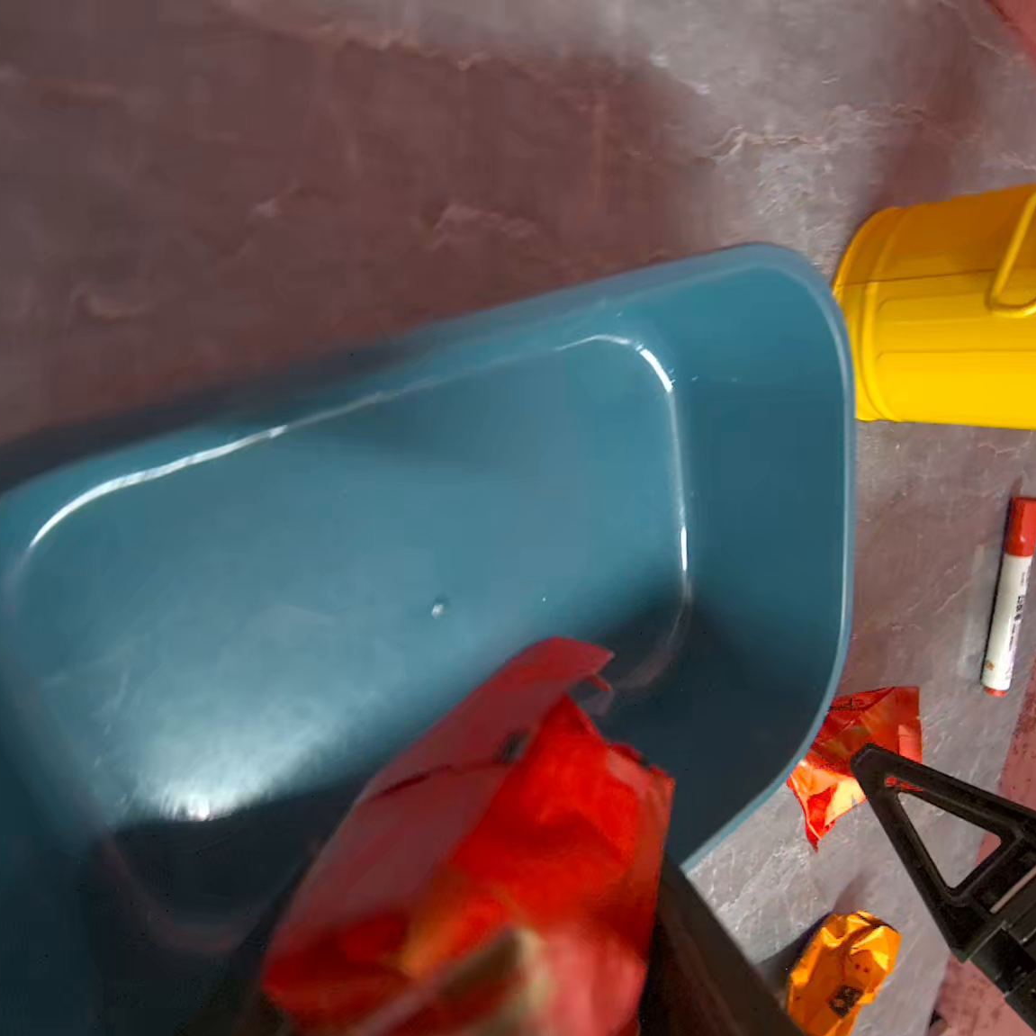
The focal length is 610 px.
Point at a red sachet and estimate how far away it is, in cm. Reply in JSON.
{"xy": [457, 954], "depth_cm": 6.1}
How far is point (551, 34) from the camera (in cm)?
18.0
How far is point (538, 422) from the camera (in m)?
0.20
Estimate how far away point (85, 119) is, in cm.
13.0
